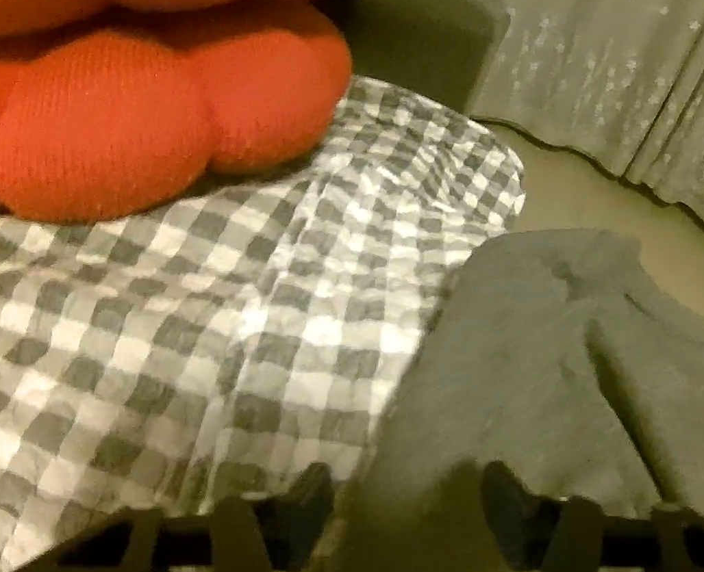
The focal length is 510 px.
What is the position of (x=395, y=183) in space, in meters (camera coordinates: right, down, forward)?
(0.030, -0.074, 0.361)

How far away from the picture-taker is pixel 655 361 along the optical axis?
25.6 cm

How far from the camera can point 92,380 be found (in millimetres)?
198

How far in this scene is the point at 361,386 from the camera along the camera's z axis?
0.20 metres

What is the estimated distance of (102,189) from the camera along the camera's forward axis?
24.5cm

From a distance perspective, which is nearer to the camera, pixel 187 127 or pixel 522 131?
pixel 187 127

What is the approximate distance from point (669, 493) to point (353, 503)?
0.15 metres

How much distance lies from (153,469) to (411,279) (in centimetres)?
16.3

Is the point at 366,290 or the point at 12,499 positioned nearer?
the point at 12,499

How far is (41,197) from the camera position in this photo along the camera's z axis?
23.5 centimetres

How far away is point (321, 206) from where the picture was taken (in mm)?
302

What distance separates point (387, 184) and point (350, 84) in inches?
7.32

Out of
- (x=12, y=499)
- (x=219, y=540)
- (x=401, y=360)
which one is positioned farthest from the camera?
(x=401, y=360)

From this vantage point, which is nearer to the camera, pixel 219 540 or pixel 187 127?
pixel 219 540

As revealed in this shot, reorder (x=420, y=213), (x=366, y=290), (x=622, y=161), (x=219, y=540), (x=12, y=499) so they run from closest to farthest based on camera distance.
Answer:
(x=219, y=540) < (x=12, y=499) < (x=366, y=290) < (x=420, y=213) < (x=622, y=161)

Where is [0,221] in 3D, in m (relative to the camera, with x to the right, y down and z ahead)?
(-0.202, -0.044, 0.242)

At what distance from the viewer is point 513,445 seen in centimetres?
18.7

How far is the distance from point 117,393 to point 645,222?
1.63 m

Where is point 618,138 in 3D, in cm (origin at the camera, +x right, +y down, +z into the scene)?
(89.3, -53.7, 154.6)

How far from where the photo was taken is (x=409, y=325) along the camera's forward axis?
0.23m

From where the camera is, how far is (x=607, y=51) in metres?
1.41

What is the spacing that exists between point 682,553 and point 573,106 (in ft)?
5.82

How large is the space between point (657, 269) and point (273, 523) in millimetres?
1425
